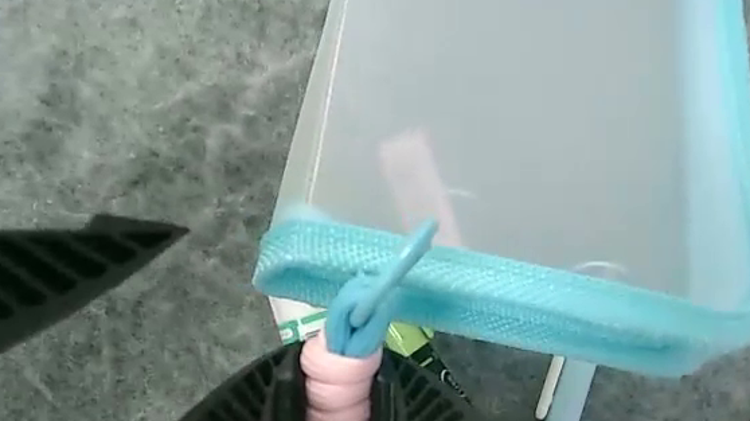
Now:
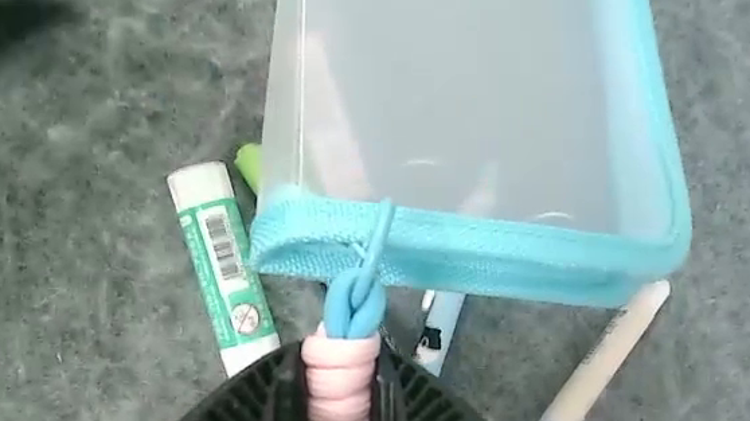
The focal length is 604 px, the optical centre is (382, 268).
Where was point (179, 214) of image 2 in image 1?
[279, 325]
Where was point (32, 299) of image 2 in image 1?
[133, 411]
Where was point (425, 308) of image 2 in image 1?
[540, 416]
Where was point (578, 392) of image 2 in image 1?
out of view
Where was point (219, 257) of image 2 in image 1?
hidden
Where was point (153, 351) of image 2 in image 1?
out of view
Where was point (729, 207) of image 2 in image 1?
out of view
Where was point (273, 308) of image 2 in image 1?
hidden
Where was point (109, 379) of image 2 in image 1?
out of view
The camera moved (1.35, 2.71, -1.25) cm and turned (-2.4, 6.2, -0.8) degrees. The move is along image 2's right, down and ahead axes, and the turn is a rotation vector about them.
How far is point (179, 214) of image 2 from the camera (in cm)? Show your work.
Match in image 1: (279, 325)
Lens distortion: small
Corrected for the turn = (279, 325) rotated by (2.4, -6.2, 0.8) degrees = (210, 299)
Shift in y = 299 − 214 = 85 px
Pixels from centre = 299 − 268 = 31 px
Depth = (focal length × move down − pixels from centre × move ahead) / shift = (604 × 2.71 − 31 × (-1.25)) / 85 = (1636.84 − (-38.75)) / 85 = 1675.59 / 85 = 19.7 cm
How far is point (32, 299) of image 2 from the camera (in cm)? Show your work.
Match in image 1: (133, 411)
Lens distortion: small
Corrected for the turn = (133, 411) rotated by (2.4, -6.2, 0.8) degrees = (53, 387)
Shift in y = 387 − 299 = 88 px
Pixels from centre = 387 − 268 = 119 px
Depth = (focal length × move down − pixels from centre × move ahead) / shift = (604 × 2.71 − 119 × (-1.25)) / 88 = (1636.84 − (-148.75)) / 88 = 1785.59 / 88 = 20.3 cm
